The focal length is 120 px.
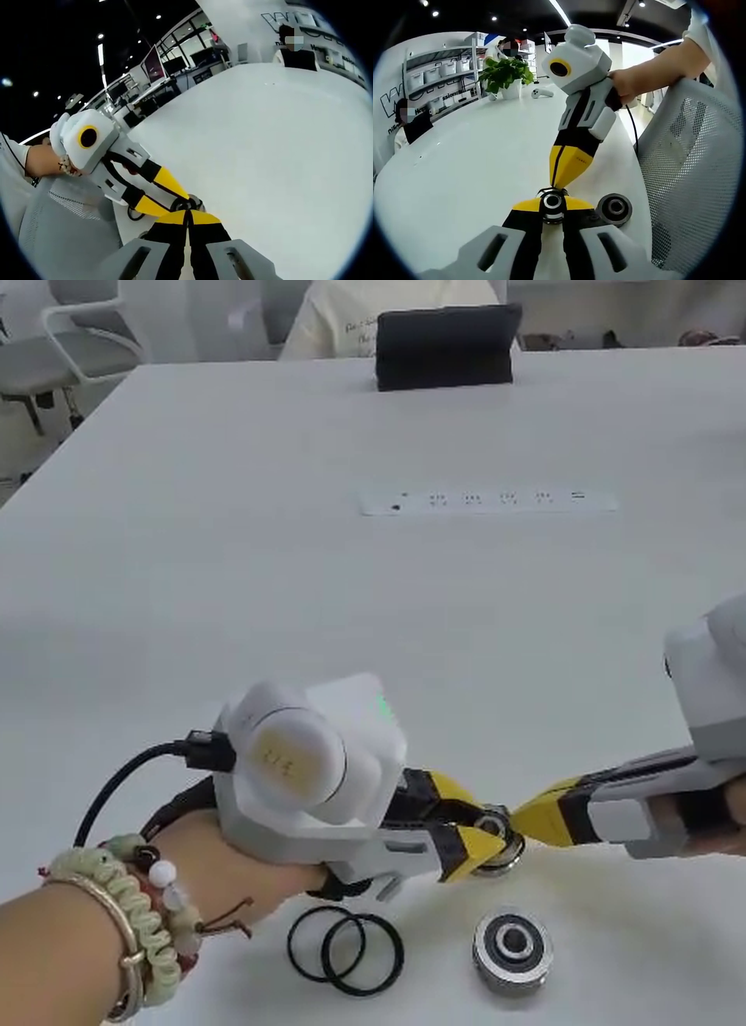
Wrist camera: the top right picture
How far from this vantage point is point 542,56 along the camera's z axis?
15.096ft

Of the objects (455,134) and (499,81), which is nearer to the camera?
(455,134)

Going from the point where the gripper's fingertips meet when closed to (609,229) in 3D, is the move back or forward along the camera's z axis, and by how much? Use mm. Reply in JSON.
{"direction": "back", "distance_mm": 61}

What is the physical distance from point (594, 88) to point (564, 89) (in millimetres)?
48

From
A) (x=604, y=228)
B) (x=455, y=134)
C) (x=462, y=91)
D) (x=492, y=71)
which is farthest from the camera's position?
(x=462, y=91)

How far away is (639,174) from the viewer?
6.35 inches

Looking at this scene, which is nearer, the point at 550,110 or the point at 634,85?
the point at 634,85

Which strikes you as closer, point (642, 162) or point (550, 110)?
point (642, 162)

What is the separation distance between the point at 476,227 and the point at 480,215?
19 millimetres

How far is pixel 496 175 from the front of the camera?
0.181 meters

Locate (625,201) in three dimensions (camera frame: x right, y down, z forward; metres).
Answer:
(0.077, 0.067, 0.111)

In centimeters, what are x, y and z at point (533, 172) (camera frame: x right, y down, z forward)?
(-3.6, 4.8, 18.6)

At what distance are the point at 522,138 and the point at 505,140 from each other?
41mm

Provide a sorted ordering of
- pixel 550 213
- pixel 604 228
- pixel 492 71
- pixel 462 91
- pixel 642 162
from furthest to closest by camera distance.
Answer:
pixel 462 91 → pixel 492 71 → pixel 642 162 → pixel 550 213 → pixel 604 228

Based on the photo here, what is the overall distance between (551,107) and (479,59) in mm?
2591

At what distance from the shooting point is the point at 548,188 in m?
0.136

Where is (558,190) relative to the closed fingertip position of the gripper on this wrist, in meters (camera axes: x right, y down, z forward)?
(-0.001, -0.003, 0.017)

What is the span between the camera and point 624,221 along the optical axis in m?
0.094

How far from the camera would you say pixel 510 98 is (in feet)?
2.414

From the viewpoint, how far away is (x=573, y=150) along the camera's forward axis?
0.382 ft

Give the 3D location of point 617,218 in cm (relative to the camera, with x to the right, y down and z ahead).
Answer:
(6.3, 8.0, 9.8)

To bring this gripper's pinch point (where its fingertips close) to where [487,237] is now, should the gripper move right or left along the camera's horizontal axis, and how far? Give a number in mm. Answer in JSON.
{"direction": "left", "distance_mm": 43}

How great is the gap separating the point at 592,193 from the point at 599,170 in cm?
4.5

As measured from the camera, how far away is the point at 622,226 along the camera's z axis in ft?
0.329

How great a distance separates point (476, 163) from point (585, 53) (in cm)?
25.6

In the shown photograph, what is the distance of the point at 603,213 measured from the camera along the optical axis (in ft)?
0.343

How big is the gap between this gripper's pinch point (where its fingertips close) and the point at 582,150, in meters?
0.054
